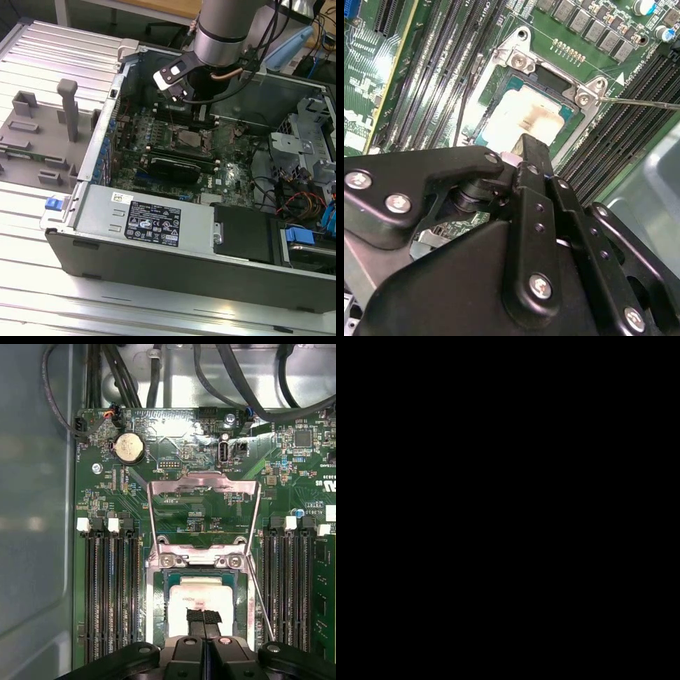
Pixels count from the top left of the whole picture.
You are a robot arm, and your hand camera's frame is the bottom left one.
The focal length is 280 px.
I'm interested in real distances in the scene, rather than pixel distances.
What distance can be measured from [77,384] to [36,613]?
162 mm

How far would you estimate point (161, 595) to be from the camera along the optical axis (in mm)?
194

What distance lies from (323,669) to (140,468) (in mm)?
158

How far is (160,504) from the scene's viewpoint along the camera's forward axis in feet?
0.653

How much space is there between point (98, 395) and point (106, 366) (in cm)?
2.4

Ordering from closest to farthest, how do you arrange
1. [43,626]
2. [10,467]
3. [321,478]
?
1. [10,467]
2. [43,626]
3. [321,478]

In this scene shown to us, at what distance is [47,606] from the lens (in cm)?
17.2

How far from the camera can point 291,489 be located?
0.191 metres

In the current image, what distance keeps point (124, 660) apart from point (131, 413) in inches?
6.46

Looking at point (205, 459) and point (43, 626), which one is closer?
point (43, 626)

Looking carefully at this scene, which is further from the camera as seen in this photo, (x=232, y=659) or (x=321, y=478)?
(x=321, y=478)

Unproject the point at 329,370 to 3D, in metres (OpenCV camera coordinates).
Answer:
(0.124, -0.109, 0.205)

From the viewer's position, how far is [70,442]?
0.201 meters

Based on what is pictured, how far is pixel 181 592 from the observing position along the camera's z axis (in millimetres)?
185

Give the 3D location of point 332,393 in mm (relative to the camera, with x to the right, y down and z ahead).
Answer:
(126, -91, 204)

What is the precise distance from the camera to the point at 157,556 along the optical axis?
0.194m

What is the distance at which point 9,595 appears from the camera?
0.452ft
